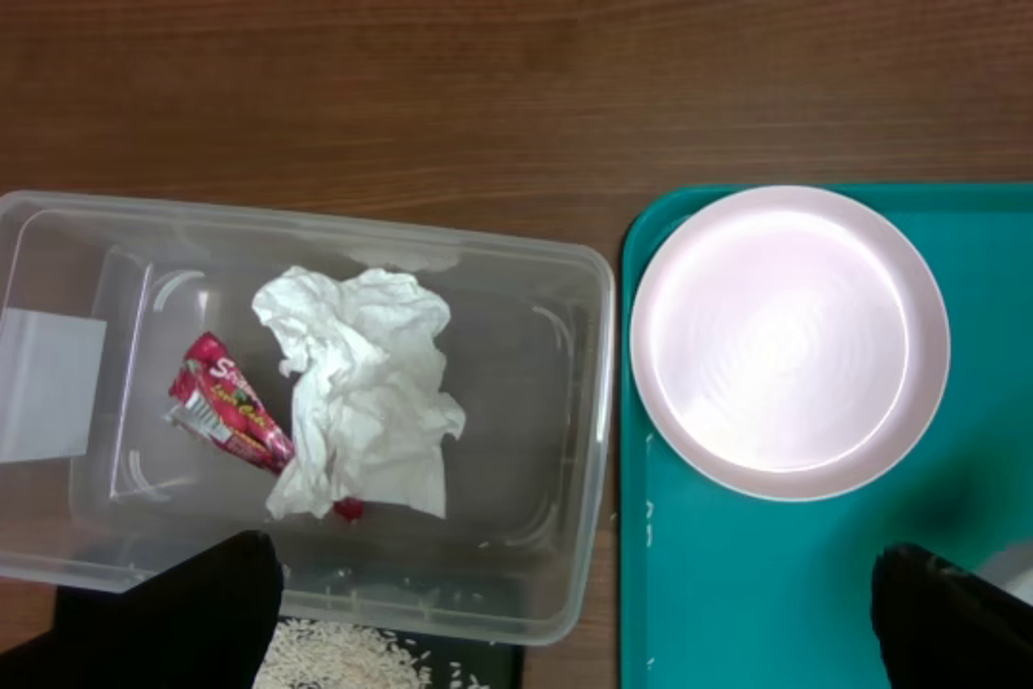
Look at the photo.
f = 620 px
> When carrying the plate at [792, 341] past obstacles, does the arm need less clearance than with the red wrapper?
no
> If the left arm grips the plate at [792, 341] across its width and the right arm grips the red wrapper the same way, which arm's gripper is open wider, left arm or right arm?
left arm
